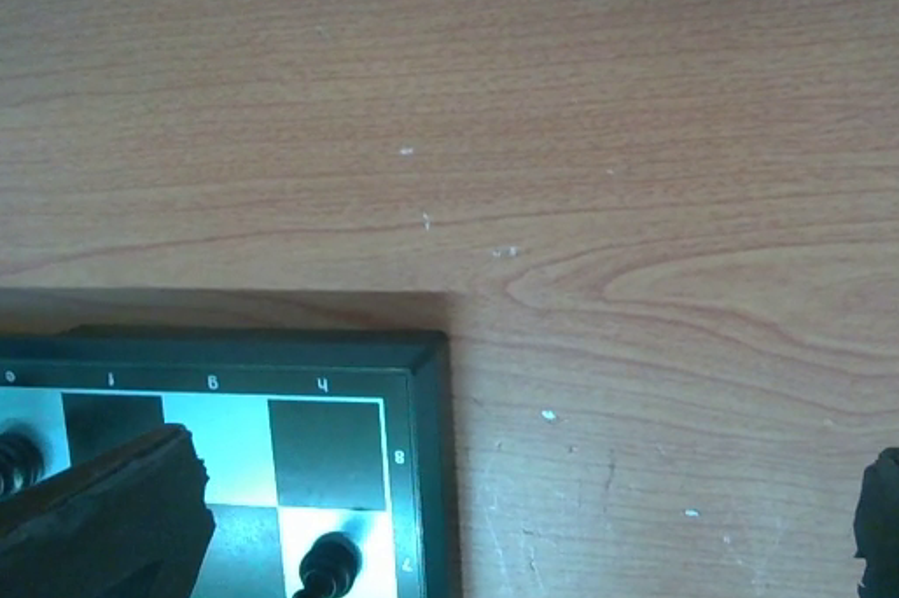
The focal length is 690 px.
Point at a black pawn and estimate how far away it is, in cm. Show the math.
Pixel: (331, 563)
Edges: (299, 574), (341, 596)
Apparent span = √((341 - 299)² + (596 - 574)²) = 47 px
Actual span ≈ 1.3 cm
Depth = focal length × actual span / apparent span = 690 × 1.3 / 47 = 19.1 cm
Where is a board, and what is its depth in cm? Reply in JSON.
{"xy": [315, 429], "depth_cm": 18.4}
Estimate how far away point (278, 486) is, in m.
0.188
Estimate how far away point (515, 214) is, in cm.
18.4
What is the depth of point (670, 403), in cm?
18.6
